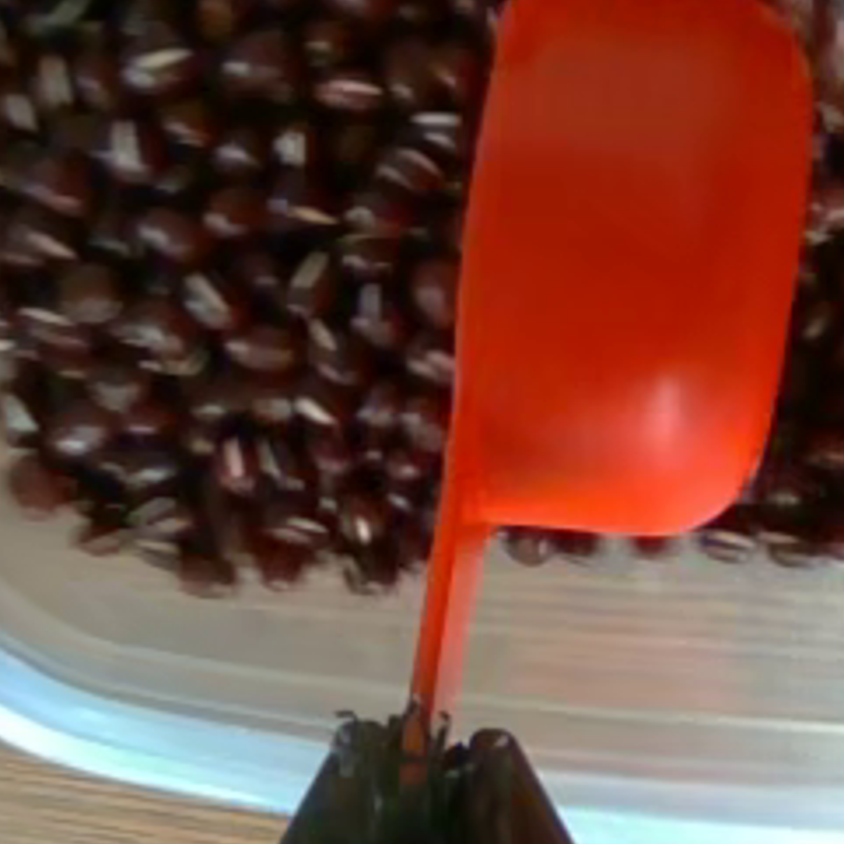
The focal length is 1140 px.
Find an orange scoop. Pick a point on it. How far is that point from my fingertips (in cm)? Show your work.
Where the fingertips would meet: at (442, 785), depth ≈ 9.5 cm
Orange scoop: at (646, 131), depth ≈ 9.9 cm
Ahead = object depth − fingertip depth = 9.9 − 9.5 = 0.4 cm
Right of the fingertips ≈ 1.8 cm
Down from the fingertips ≈ -5.6 cm
Total distance = √(ahead² + right² + down²) = √(0.4² + 1.8² + (-5.6)²) = 5.9 cm
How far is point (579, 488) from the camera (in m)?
0.102
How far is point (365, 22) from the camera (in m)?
0.115
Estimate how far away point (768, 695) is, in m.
0.178
